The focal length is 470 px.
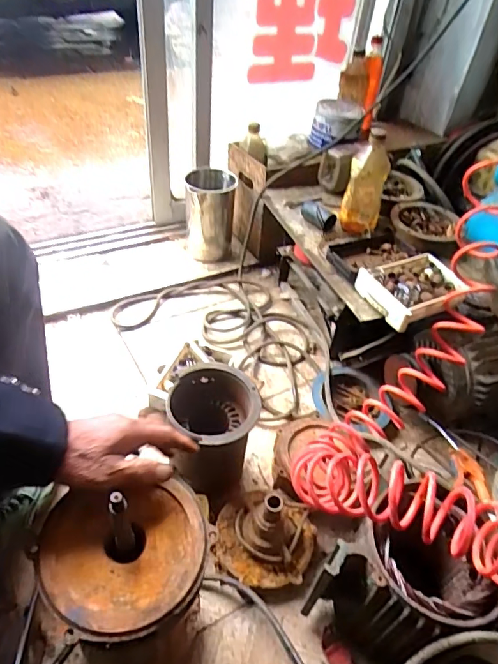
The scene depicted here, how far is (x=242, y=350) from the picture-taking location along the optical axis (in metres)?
1.056

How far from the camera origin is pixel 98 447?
432mm

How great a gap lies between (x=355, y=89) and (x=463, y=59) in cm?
27.8

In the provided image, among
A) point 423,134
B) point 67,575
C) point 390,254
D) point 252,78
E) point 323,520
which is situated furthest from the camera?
point 423,134

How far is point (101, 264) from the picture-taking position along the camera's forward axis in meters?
1.254

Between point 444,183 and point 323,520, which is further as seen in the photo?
point 444,183

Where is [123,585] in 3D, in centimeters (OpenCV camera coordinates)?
(-11.1, 22.3, 41.0)

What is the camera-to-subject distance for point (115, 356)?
3.539ft

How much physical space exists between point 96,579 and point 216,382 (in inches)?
15.47

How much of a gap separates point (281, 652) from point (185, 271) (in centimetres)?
89.3

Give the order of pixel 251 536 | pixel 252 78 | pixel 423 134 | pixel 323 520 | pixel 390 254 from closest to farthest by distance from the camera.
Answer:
pixel 251 536, pixel 323 520, pixel 390 254, pixel 252 78, pixel 423 134

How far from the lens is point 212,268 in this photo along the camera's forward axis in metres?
1.260

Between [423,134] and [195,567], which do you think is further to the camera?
[423,134]

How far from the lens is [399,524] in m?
0.567

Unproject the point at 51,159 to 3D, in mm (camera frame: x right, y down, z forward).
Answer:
(-604, -528, 1429)

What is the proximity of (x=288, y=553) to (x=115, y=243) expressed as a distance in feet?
2.998

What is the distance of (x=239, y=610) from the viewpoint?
26.67 inches

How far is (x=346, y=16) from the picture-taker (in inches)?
45.18

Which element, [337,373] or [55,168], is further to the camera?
[55,168]

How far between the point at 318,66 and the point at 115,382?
3.031 ft

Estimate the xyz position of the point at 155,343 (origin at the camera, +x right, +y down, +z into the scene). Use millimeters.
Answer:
(-214, 25, 1067)

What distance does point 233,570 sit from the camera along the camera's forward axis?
68.9 centimetres

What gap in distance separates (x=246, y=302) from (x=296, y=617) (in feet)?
2.300
